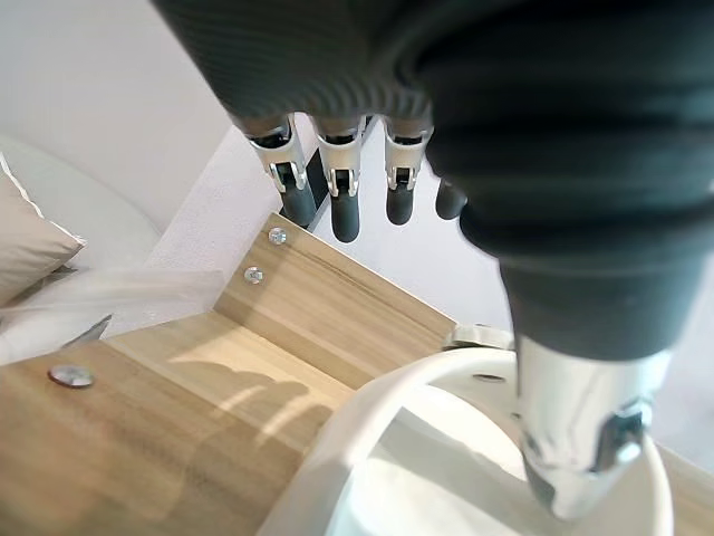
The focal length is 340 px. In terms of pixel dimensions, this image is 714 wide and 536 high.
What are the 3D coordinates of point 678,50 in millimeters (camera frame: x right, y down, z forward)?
(35, -25, 37)

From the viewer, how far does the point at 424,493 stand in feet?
0.31

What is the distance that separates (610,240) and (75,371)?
0.13 metres

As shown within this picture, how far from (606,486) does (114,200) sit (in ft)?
3.06

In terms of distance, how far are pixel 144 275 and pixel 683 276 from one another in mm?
251

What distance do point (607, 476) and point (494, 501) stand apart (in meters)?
0.03

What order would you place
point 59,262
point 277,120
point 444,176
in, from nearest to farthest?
point 444,176 → point 277,120 → point 59,262

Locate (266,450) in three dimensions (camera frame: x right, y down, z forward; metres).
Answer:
(-0.029, 0.051, 0.099)

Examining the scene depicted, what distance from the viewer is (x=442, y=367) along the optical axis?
10.7cm

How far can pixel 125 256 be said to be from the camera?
2.088 ft

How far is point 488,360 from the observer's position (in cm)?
11.6

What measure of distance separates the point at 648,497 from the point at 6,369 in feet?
0.69

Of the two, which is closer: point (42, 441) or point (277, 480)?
point (42, 441)

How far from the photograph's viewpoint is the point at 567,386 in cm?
6.5

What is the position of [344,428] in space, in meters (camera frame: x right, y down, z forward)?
(-0.006, 0.038, 0.085)

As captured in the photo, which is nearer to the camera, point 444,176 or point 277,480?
point 444,176

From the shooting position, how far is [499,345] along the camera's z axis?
0.551ft

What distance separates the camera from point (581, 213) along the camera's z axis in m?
0.05

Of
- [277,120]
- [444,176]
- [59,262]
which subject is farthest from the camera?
[59,262]

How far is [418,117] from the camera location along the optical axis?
0.229 ft

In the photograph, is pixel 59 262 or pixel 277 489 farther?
pixel 59 262

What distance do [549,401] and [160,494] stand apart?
84mm

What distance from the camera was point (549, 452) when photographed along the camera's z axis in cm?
8.7
